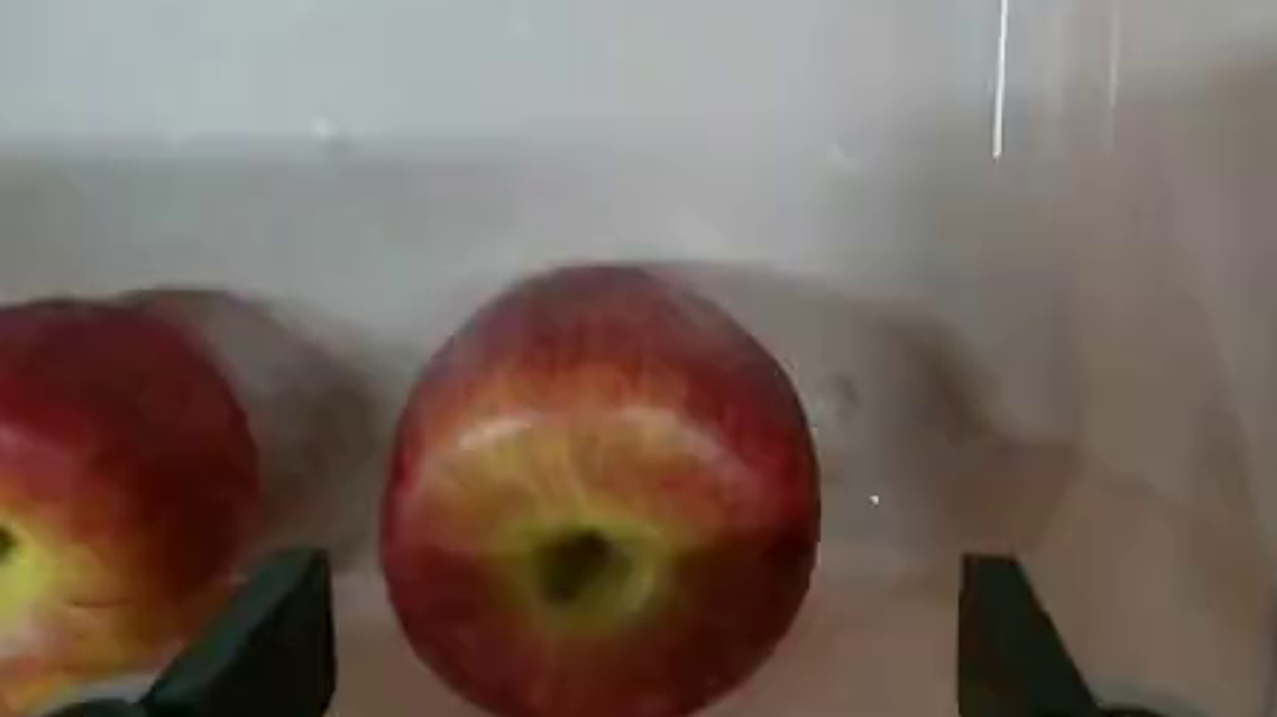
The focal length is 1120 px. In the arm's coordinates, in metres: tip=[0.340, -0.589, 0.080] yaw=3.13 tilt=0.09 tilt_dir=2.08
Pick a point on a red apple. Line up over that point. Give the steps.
Red apple: at (601, 520)
Going straight down, the gripper lands at: (654, 527)
Gap right in the image ≈ -0.008 m
Gap up in the image ≈ 0.001 m
Image right, in the arm's axes = (cos(yaw), sin(yaw)) = (cos(3.13), sin(3.13)) = (-1.000, 0.012)
Image up, in the arm's axes = (-sin(yaw), cos(yaw)) = (-0.012, -1.000)
Move = gap right × image right + gap up × image up = -0.008 × (-1.000, 0.012) + 0.001 × (-0.012, -1.000) = (0.008, -0.001) m
New position = tip + move = (0.340, -0.589) + (0.008, -0.001) = (0.348, -0.590) m
Distance to move = √(0.008² + (-0.001)²) = 0.008 m
Lined up already (within 0.02 m)? 0.008 < 0.02, so yes
